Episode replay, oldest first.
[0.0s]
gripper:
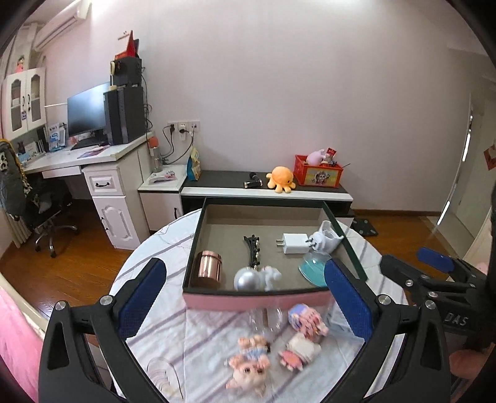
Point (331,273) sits 98 millimetres from the camera.
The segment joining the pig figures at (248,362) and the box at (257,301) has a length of 90 millimetres.
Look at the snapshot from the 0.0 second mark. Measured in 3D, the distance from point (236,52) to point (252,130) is 606 millimetres.
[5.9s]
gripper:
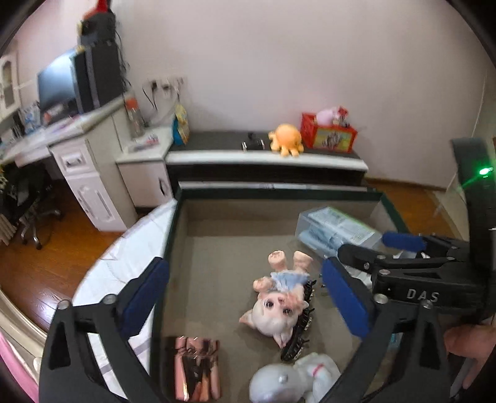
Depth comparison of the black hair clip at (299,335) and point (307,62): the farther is point (307,62).
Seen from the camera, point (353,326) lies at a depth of 62 millimetres.
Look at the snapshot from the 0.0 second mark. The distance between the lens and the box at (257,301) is 239 millimetres.
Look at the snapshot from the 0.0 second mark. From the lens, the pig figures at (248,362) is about 167 millimetres away.
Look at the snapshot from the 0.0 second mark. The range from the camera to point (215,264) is 284 millimetres.
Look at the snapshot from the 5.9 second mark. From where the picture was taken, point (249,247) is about 219 millimetres away.
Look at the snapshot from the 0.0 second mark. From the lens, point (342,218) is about 1258 millimetres away.
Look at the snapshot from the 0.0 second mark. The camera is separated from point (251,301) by 239 millimetres.
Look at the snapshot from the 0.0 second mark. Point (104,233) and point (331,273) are 1758 millimetres apart.
